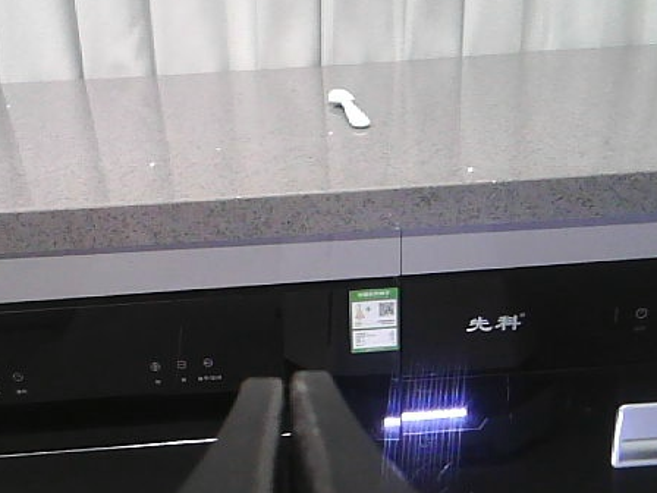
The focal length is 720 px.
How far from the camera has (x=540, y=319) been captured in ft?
2.297

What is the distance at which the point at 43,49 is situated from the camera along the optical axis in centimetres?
116.9

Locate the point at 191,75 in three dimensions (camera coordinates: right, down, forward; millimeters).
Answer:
(-222, -276, 1176)

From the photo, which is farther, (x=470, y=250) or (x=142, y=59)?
(x=142, y=59)

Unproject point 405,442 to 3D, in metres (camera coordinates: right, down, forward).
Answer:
(0.076, 0.196, 0.743)

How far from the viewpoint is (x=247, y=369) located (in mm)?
693

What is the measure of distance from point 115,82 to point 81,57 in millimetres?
89

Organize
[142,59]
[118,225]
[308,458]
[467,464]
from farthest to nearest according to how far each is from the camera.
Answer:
[142,59] > [467,464] > [118,225] > [308,458]

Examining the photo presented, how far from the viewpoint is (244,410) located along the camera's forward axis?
105 mm

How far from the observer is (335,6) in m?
1.173

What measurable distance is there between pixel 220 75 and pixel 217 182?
55.6cm

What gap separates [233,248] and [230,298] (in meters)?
0.052

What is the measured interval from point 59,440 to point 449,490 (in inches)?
15.50

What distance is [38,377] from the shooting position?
67.4 centimetres

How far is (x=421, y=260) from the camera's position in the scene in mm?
663

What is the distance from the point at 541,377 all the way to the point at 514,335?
0.058m

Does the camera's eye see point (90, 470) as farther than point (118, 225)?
Yes

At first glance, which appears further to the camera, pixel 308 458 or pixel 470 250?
pixel 470 250

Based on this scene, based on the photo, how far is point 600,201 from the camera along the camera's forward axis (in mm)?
640

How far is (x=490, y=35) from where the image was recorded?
3.985 feet

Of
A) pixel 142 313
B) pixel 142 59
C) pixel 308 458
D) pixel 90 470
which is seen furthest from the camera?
pixel 142 59

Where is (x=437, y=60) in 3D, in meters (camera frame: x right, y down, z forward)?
(0.174, -0.297, 1.190)

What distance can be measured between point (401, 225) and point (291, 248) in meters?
0.097
